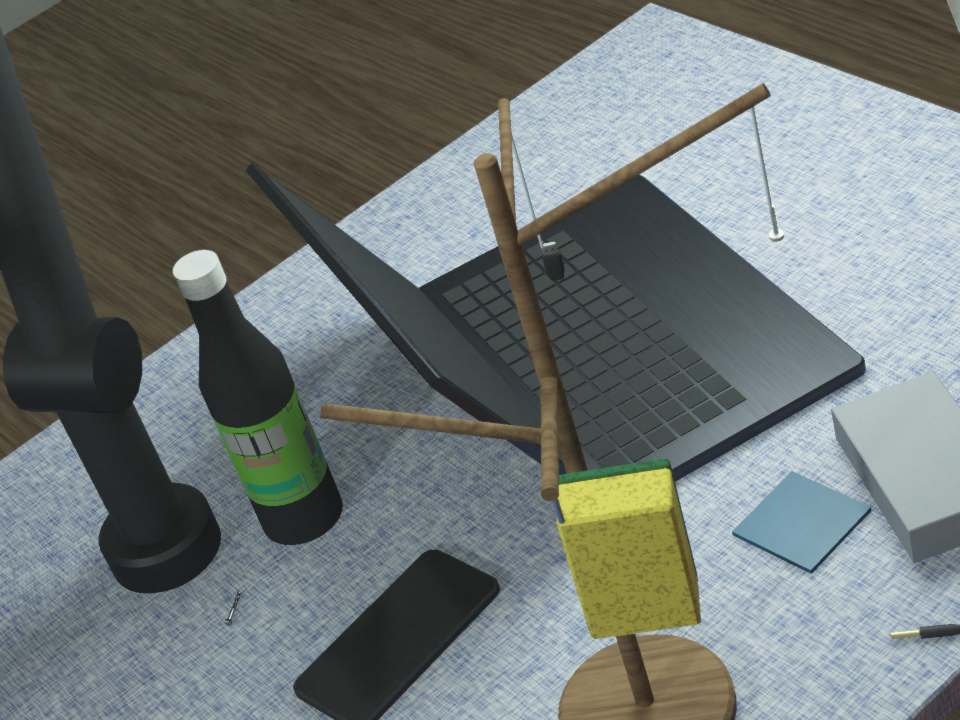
**How far is the laptop at x=617, y=329 from me, looking through this camera? Roughly is fine.**
1.4 metres

**How far is the box at x=908, y=460 from me, looking through this camera? Roughly is fine.**
1.3 metres

**How far is the tile at x=801, y=521 from me, looking through this camera? Roughly is fine.**
1.3 metres

**How far is the point at x=182, y=484 from me, looking through this camera? Roughly is fine.**
1.4 metres

**How far is the phone at x=396, y=638 from me, looking through this camera? Roughly is fine.**
1.3 metres

**How far is the point at x=532, y=285 from me, looking through this camera? Roughly is fine.**
1.0 metres

**Distance of the point at x=406, y=569 from the lens? Roughly is fine.**
1.3 metres

**Along the viewing direction, how far away is the point at x=187, y=541? Roughly is fine.**
1.4 metres

